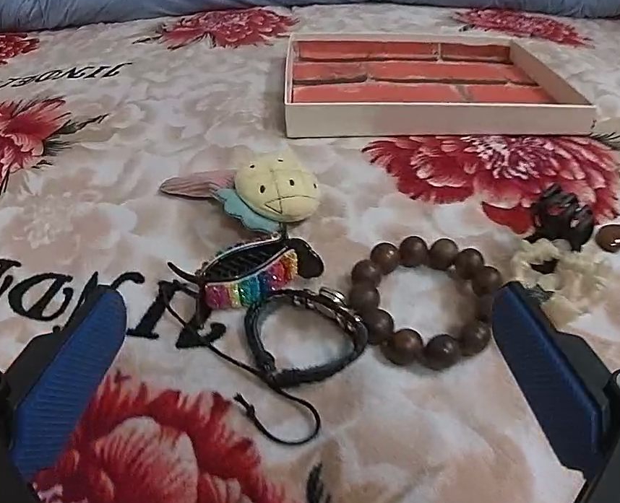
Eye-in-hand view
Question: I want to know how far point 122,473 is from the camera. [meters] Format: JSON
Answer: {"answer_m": 0.175}

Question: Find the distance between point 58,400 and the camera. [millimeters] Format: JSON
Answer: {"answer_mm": 78}

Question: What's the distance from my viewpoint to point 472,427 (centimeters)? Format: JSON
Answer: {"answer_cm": 19.4}

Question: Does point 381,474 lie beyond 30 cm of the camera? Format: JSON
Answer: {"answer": false}

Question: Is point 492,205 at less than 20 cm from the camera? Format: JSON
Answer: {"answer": false}

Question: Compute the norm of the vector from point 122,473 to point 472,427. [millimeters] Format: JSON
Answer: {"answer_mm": 162}

